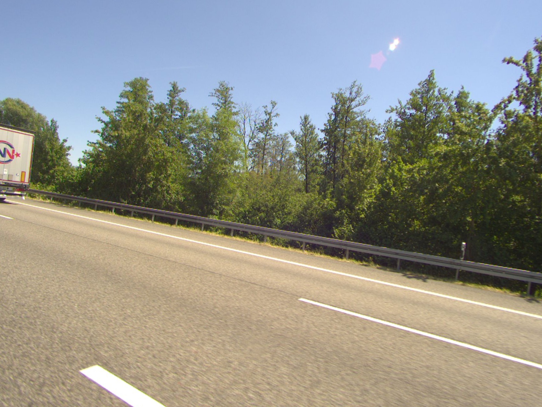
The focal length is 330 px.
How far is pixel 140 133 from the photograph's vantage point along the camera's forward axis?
2386cm

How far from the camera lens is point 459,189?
517 inches

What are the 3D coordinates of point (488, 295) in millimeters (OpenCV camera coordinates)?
(6062, 2471, 9076)

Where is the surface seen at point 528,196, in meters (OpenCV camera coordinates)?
(9.73, -0.26, 12.31)

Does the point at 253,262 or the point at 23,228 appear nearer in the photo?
the point at 253,262

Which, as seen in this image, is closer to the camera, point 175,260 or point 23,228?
point 175,260

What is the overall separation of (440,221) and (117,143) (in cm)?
2299

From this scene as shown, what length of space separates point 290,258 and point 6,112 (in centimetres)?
7266

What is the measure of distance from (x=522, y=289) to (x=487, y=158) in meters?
4.88

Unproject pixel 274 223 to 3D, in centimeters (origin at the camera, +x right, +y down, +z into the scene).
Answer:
(22, 107, 1862)

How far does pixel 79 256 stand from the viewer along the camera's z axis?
7349 millimetres

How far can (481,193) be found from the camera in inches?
470

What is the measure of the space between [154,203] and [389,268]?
17402 millimetres

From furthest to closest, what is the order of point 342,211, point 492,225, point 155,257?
point 342,211
point 492,225
point 155,257

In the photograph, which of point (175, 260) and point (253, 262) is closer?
point (175, 260)

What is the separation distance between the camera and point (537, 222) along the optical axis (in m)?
12.0

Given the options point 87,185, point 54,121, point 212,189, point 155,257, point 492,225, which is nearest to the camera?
point 155,257

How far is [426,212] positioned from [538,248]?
5.35 metres

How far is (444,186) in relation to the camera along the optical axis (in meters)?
14.1

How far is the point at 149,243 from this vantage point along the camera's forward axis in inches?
425

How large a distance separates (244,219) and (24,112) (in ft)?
202

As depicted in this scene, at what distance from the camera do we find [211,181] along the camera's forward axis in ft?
71.1

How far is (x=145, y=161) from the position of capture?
81.0 feet
